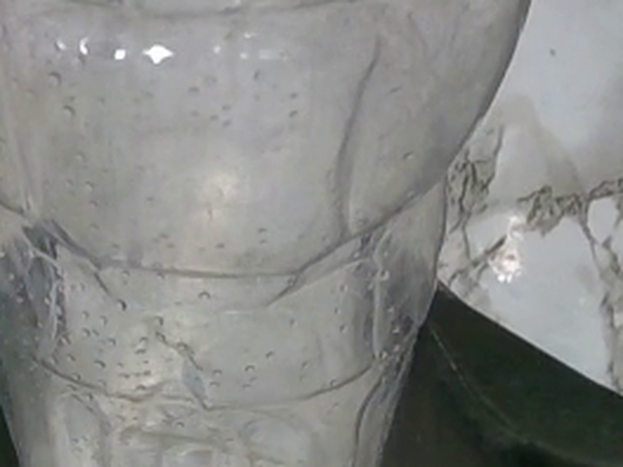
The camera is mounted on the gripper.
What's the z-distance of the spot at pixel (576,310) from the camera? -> 29.9cm
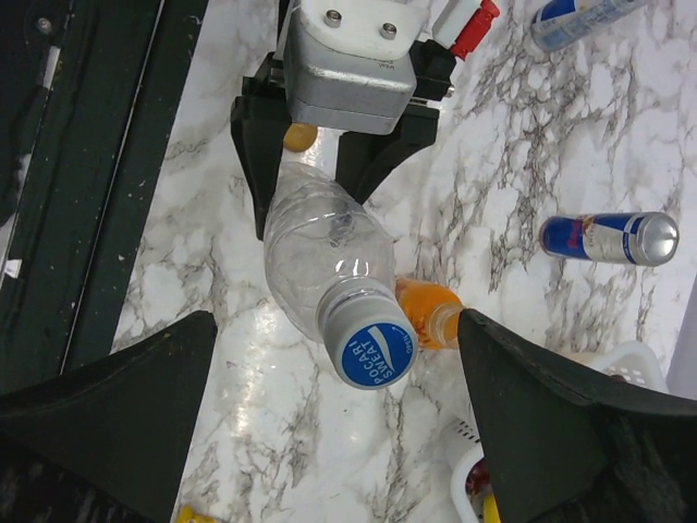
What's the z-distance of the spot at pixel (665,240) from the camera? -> 39.1cm
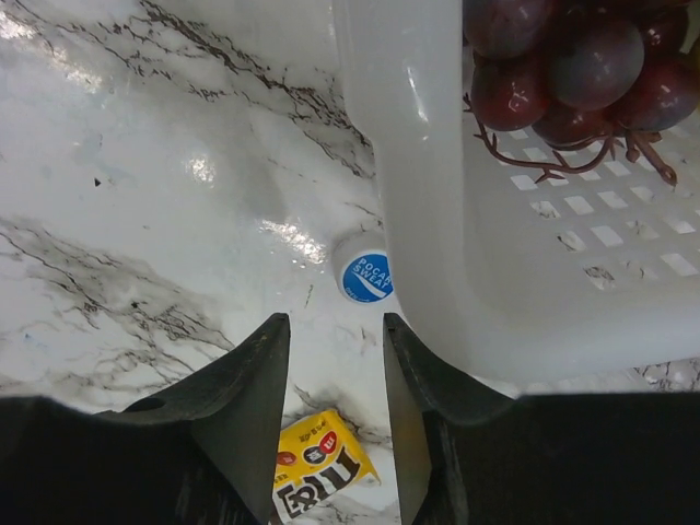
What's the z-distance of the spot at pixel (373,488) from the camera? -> 29.1cm
